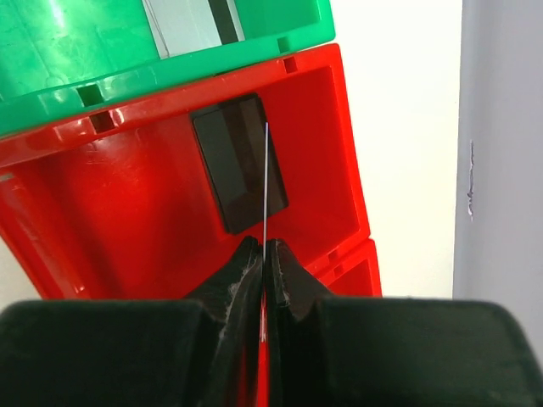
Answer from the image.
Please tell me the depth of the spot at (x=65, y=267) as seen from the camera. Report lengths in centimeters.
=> 14.7 cm
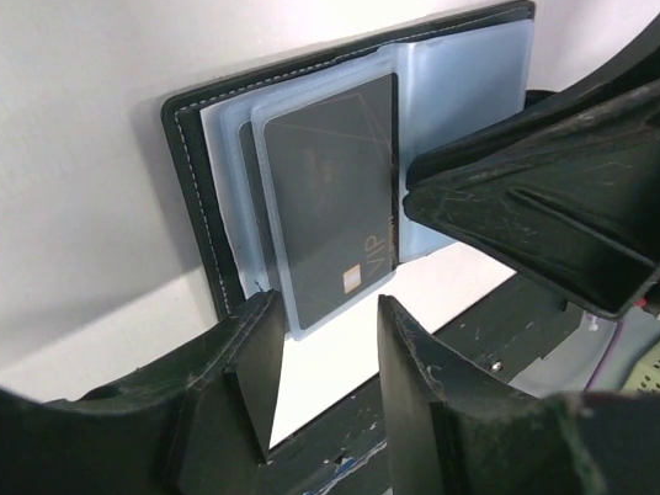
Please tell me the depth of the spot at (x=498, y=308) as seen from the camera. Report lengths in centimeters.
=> 32.2 cm
